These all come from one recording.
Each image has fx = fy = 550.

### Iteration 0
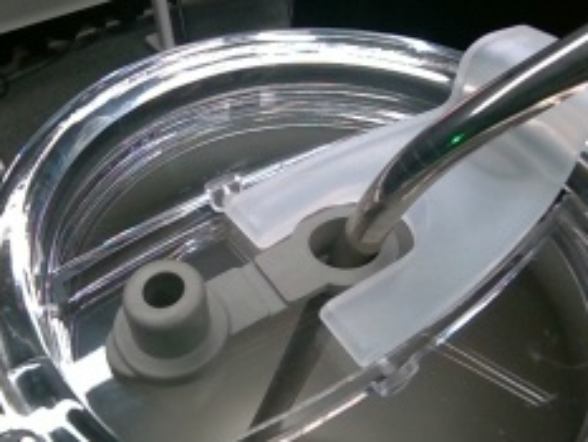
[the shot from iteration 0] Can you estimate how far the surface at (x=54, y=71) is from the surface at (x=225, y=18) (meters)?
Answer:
0.7
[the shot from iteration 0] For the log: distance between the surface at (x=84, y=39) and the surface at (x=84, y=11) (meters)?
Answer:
0.1

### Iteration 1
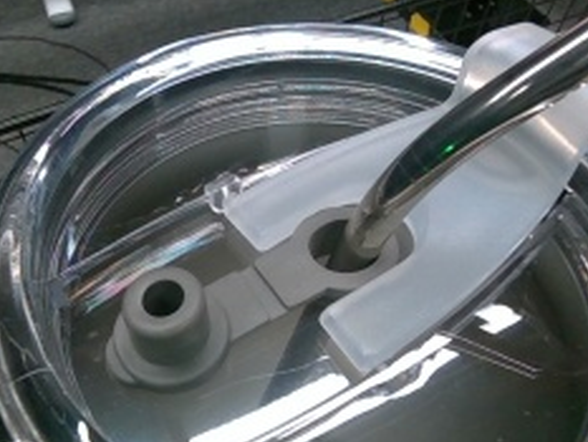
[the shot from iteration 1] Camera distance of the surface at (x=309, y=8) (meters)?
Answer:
1.6
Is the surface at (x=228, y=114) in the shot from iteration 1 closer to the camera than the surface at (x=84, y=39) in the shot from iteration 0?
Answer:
yes
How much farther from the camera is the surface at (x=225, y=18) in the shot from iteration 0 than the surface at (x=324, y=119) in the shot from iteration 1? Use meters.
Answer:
2.2
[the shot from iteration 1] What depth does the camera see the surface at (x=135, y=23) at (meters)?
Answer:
1.5
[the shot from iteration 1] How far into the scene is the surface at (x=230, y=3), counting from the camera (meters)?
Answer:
1.6
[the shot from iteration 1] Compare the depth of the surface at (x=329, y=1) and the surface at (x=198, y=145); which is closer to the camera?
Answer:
surface at (x=198, y=145)
